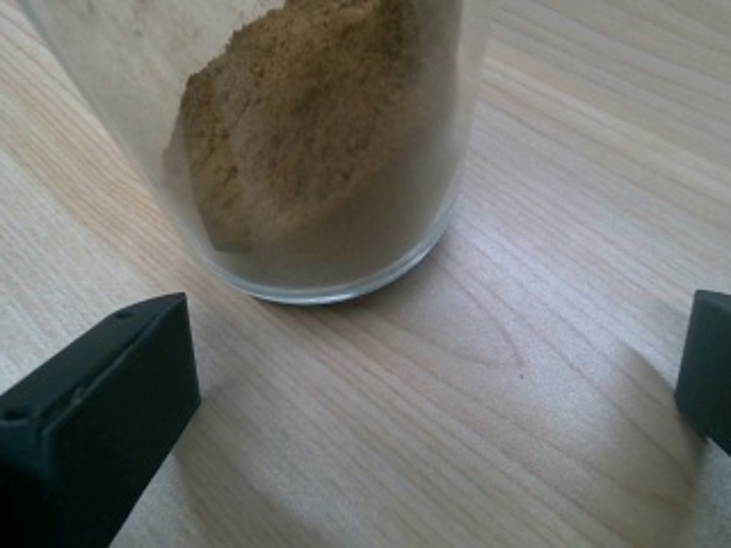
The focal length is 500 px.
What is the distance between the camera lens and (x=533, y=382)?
12.1 cm

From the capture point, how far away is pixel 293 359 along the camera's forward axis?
12.7cm

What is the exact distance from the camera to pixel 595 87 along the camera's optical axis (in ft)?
0.54

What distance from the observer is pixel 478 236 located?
140 mm

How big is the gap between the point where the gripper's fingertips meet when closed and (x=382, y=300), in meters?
0.02

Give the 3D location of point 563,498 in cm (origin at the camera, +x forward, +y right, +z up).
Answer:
(10.8, 4.4, -5.0)

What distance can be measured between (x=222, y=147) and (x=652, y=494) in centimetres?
11.4

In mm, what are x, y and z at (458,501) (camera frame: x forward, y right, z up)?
(110, 21, -51)

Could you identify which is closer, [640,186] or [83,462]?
[83,462]

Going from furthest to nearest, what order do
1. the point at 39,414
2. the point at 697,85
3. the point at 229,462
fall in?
1. the point at 697,85
2. the point at 229,462
3. the point at 39,414

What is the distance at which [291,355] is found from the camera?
0.13m

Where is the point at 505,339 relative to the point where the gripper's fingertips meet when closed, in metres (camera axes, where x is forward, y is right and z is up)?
(0.014, 0.022, -0.010)

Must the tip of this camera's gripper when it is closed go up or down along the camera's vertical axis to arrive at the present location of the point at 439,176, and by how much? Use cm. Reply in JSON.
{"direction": "up", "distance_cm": 2.7}

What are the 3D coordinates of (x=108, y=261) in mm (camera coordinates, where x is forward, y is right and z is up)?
(144, -73, 4)

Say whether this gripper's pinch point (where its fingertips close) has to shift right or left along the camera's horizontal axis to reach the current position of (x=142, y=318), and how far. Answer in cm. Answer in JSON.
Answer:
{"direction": "left", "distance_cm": 5.0}

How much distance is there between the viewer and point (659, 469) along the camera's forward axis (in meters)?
0.11

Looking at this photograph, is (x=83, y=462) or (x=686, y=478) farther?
(x=686, y=478)

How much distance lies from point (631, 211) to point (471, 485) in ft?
0.30

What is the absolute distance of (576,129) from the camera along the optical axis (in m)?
0.16

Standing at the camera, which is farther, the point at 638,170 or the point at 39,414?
the point at 638,170

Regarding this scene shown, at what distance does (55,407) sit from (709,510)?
126 mm

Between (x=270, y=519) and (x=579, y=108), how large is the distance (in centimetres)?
15.1

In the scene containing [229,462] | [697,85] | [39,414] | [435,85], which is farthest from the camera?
[697,85]

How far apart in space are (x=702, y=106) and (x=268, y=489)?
6.90 inches

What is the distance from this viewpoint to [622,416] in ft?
0.38

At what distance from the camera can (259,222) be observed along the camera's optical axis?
0.10 meters

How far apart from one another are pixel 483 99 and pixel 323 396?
110 mm
